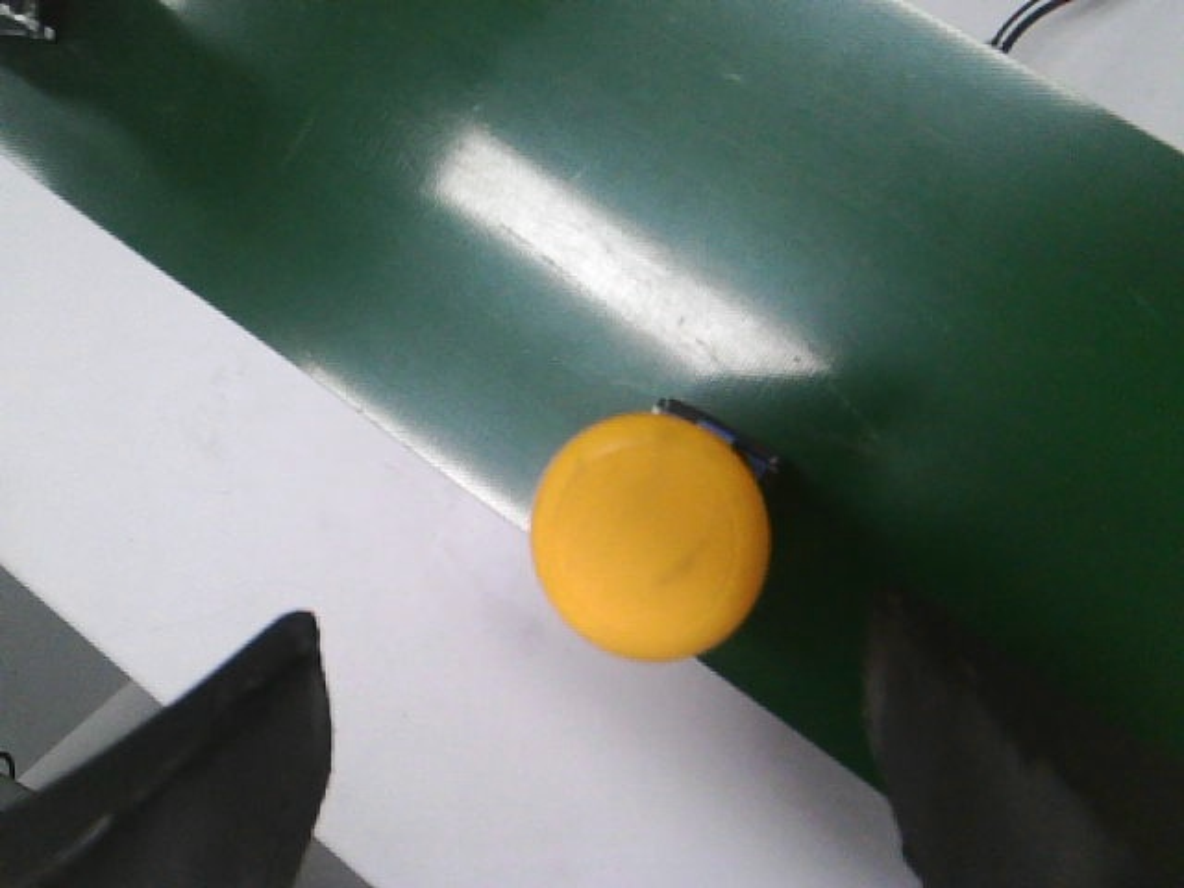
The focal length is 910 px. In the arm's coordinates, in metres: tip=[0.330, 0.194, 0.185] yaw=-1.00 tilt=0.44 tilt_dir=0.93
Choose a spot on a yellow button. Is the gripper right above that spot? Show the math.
Yellow button: pixel (652, 518)
Where the gripper would land: (627, 647)
Offset right in the image: about 0.005 m
Offset up in the image: about 0.018 m
Image right, in the arm's axes = (cos(yaw), sin(yaw)) = (cos(-1.00), sin(-1.00)) = (0.540, -0.841)
Image up, in the arm's axes = (-sin(yaw), cos(yaw)) = (0.841, 0.540)
Move = offset right * image right + offset up * image up = 0.005 * (0.540, -0.841) + 0.018 * (0.841, 0.540) = (0.018, 0.006) m
New position = tip + move = (0.330, 0.194) + (0.018, 0.006) = (0.348, 0.200) m
Distance to move = sqrt(0.018^2 + 0.006^2) = 0.019 m
Lined up (within 0.02 m)? 0.019 < 0.02, so yes
